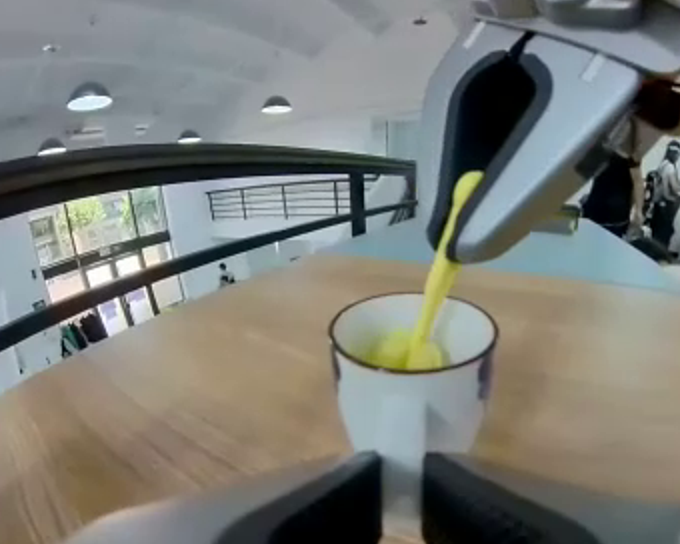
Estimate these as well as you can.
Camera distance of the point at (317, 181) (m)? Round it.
6.39 m
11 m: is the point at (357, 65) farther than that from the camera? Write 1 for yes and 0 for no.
0
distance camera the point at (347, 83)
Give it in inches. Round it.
203 in
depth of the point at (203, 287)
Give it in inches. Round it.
291 in
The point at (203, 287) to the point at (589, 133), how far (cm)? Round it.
809 cm
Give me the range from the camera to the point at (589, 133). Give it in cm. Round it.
8 cm
